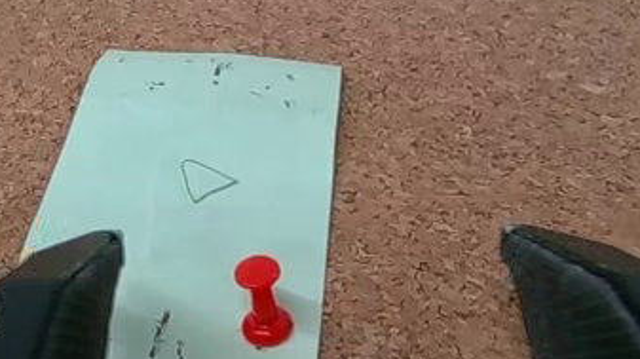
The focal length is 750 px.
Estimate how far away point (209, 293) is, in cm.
11.9
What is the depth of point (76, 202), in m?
0.132
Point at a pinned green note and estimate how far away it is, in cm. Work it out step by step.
Pixel: (192, 213)
Opposite edges: (40, 204), (331, 226)
Size in pixels = sqrt((331 - 40)^2 + (226 - 204)^2) = 292 px
Real size ≈ 5.1 cm
Distance from the camera = focal length * real size / size in pixels = 750 * 5.1 / 292 = 13.1 cm
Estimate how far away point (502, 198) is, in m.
0.132
